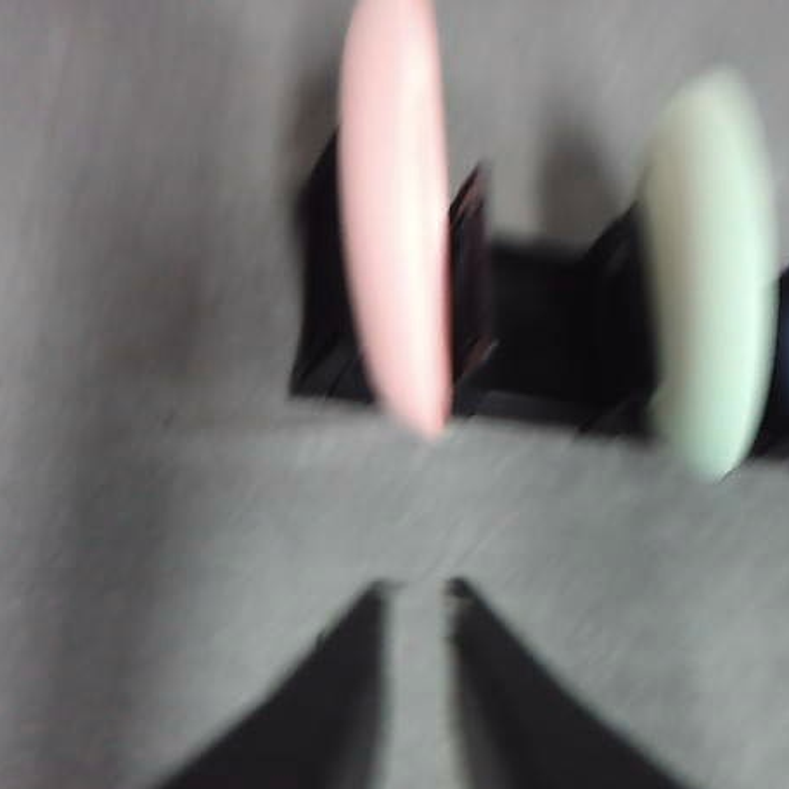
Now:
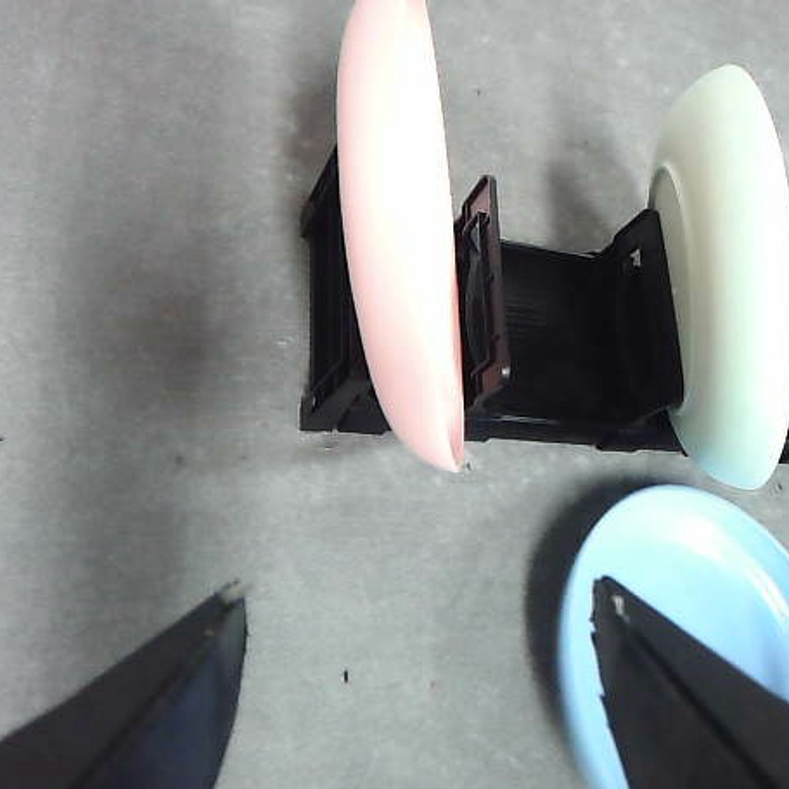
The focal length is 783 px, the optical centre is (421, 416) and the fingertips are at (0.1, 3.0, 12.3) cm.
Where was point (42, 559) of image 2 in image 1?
[30, 502]
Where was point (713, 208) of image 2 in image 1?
[697, 210]
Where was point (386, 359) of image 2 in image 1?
[376, 330]
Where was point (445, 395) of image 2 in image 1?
[432, 367]
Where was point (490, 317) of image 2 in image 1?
[478, 297]
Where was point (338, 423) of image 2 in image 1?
[328, 389]
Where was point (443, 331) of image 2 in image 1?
[433, 306]
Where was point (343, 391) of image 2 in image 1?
[333, 359]
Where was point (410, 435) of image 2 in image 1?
[397, 402]
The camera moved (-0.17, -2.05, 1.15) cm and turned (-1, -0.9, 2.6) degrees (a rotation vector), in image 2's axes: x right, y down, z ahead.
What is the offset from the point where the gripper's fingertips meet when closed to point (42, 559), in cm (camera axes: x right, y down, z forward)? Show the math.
In image 1: (30, 502)
Lens distortion: small
Corrected for the turn = (30, 502) rotated by (1, 0.9, -2.6) degrees = (50, 505)
Shift in y = 505 - 559 = -54 px
Pixels from centre = 505 - 416 = 89 px
Depth = (focal length × move down - pixels from centre × move ahead) / shift = (783 × (-2.05) - 89 × 1.15) / (-54) = (-1605.15 - 102.35) / (-54) = -1707.5 / (-54) = 31.6 cm
Right of the camera = (x - centre x) × depth / focal length = (42 - 421) × 31.6 / 783 = -15.3 cm
Down from the camera = (y - centre y) × depth / focal length = (559 - 416) × 31.6 / 783 = 5.8 cm
Offset = (right, down, depth) - fingertips = (-15.3, 5.8, 31.6) - (0.1, 3.0, 12.3) = (-15.4, 2.8, 19.3) cm
Would the fingertips close on that exact spot? no
